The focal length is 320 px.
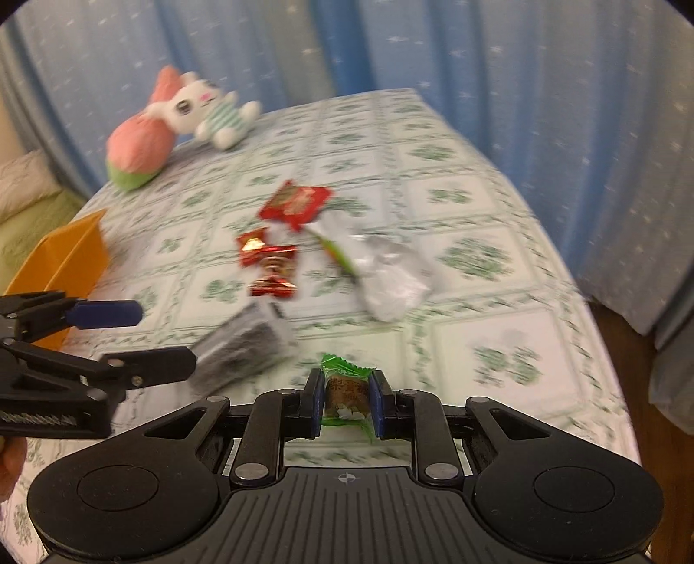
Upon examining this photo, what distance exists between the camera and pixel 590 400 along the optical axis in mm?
138

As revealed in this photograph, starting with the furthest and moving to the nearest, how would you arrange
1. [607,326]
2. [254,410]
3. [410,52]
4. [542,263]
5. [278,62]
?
[607,326]
[278,62]
[410,52]
[542,263]
[254,410]

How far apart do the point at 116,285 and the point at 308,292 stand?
255mm

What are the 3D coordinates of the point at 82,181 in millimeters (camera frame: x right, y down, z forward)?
(-1214, -546, 1052)

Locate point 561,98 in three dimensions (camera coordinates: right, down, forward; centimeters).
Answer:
(46.5, -43.5, 48.0)

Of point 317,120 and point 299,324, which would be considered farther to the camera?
point 317,120

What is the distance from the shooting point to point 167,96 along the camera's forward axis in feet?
1.426

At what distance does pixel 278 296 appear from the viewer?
0.240 m

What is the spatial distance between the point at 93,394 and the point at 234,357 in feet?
0.331

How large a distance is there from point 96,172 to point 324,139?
4.228ft

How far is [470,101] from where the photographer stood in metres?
0.619

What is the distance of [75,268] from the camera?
0.931ft

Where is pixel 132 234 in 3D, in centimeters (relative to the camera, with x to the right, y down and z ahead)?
(-30.0, -9.2, 37.9)

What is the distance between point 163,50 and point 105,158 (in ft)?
2.046

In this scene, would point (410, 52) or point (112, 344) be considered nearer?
point (112, 344)

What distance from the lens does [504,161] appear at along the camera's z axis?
683mm

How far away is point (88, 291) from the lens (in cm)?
31.6

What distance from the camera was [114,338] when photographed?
0.829 feet

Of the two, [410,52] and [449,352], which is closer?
[449,352]

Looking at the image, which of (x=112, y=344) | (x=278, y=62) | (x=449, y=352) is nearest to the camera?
(x=449, y=352)

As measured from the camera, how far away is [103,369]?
10.4 centimetres

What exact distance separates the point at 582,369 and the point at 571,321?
3.5 cm
